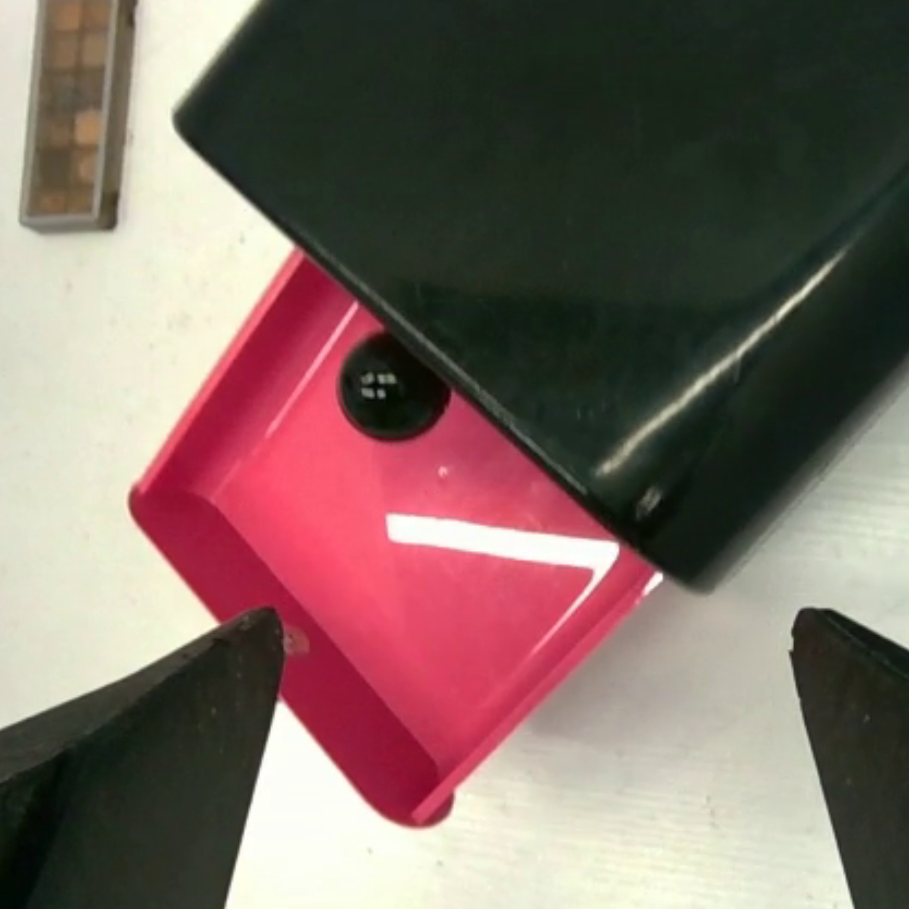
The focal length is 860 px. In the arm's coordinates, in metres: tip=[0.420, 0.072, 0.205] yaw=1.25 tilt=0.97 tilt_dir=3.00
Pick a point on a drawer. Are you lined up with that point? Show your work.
Drawer: pixel (423, 589)
Where the gripper would land if it went straight down: (634, 609)
Offset right in the image ≈ -0.087 m
Offset up in the image ≈ 0.007 m
Image right, in the arm's axes = (cos(yaw), sin(yaw)) = (cos(1.25), sin(1.25)) = (0.315, 0.949)
Image up, in the arm's axes = (-sin(yaw), cos(yaw)) = (-0.949, 0.315)
Move = offset right × image right + offset up × image up = -0.087 × (0.315, 0.949) + 0.007 × (-0.949, 0.315) = (-0.034, -0.080) m
Target = tip + move = (0.420, 0.072) + (-0.034, -0.080) = (0.386, -0.008) m
Length of the move = √((-0.034)² + (-0.080)²) = 0.087 m
Lined up (within 0.02 m)? 0.087 ≥ 0.02, so no
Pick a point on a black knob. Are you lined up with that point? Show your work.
Black knob: pixel (391, 386)
Where the gripper would land if it went straight down: (634, 609)
Offset right in the image ≈ -0.054 m
Offset up in the image ≈ 0.060 m
Image right, in the arm's axes = (cos(yaw), sin(yaw)) = (cos(1.25), sin(1.25)) = (0.315, 0.949)
Image up, in the arm's axes = (-sin(yaw), cos(yaw)) = (-0.949, 0.315)
Move = offset right × image right + offset up × image up = -0.054 × (0.315, 0.949) + 0.060 × (-0.949, 0.315) = (-0.074, -0.032) m
Target = tip + move = (0.420, 0.072) + (-0.074, -0.032) = (0.346, 0.040) m
Length of the move = √((-0.074)² + (-0.032)²) = 0.081 m
Lined up (within 0.02 m)? 0.081 ≥ 0.02, so no
